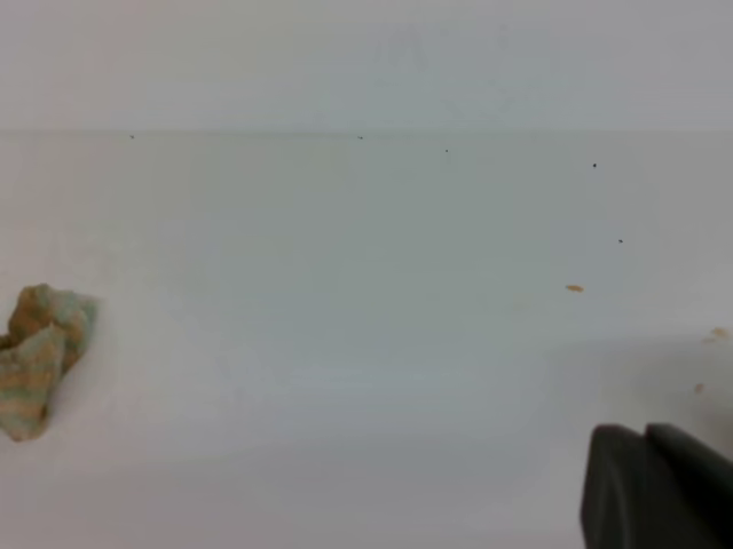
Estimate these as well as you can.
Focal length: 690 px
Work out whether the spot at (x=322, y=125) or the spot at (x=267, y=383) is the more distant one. the spot at (x=322, y=125)
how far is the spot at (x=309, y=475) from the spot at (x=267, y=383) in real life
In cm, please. I'd say 5.9 centimetres.
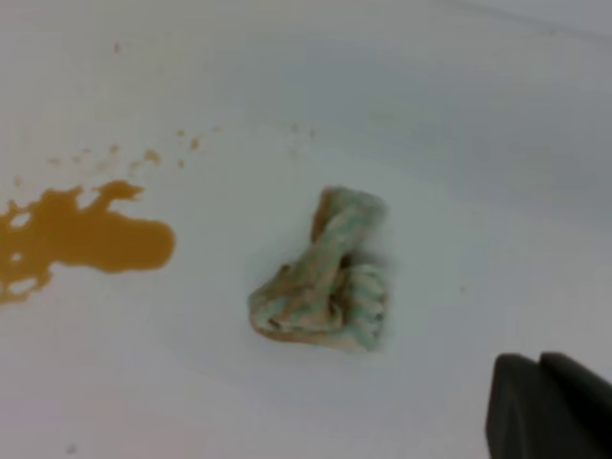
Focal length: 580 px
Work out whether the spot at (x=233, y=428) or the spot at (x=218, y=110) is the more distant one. the spot at (x=218, y=110)
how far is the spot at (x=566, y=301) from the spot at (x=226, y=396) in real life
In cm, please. I'd say 20.8 centimetres.
